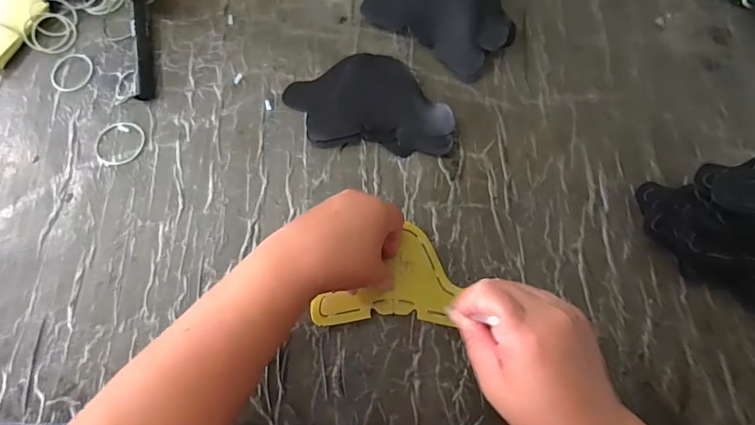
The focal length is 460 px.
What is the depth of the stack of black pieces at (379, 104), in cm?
46.0
